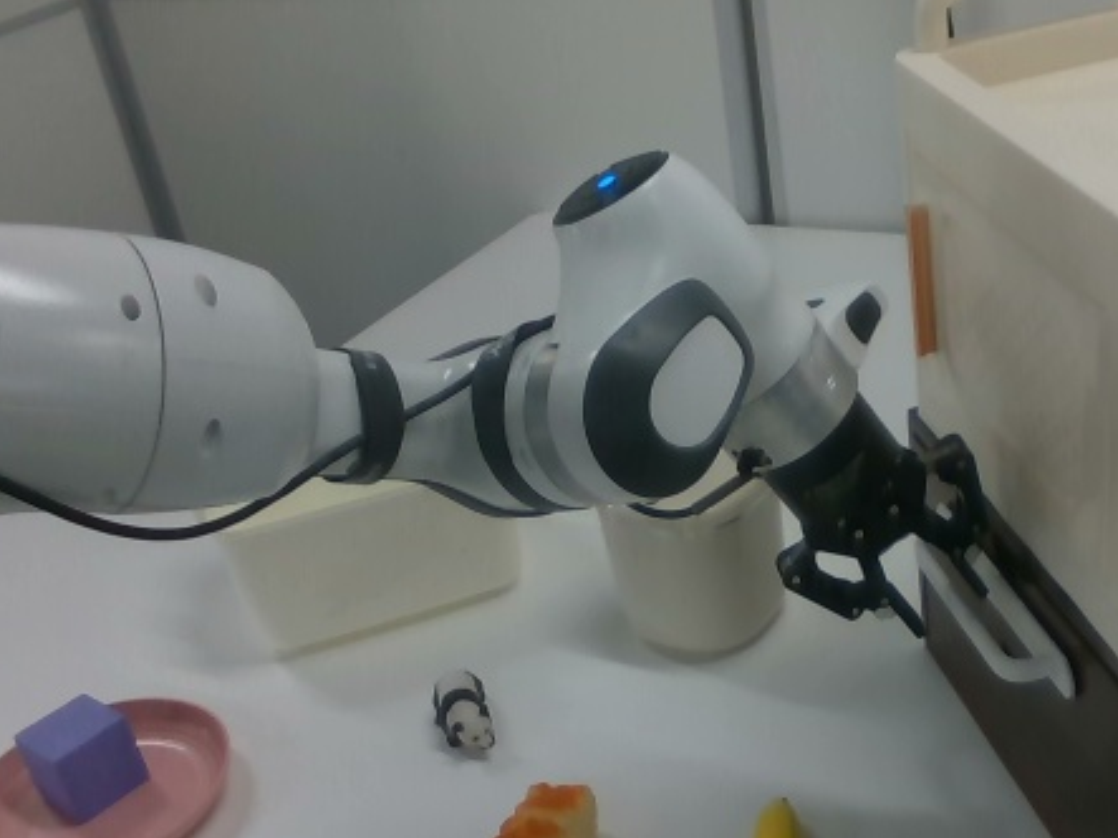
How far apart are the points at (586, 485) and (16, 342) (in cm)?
29.0
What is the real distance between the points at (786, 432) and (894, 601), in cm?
16.9
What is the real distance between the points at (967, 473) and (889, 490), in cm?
4.7
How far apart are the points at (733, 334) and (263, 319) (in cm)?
25.2
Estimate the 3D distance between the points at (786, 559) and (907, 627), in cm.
9.3
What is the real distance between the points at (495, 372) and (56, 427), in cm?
27.2
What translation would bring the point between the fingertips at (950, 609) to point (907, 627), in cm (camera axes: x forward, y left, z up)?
-0.7, 2.8, -1.1
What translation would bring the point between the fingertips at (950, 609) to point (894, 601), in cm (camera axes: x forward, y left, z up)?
-2.1, 3.8, 0.5
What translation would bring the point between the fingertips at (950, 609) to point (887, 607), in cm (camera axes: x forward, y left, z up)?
-2.5, 4.3, 0.2
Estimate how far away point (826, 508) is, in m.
0.871
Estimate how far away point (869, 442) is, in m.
0.861
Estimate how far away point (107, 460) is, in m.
0.560
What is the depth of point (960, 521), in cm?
93.4
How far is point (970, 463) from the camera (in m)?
0.898
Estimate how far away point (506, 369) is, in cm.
77.5
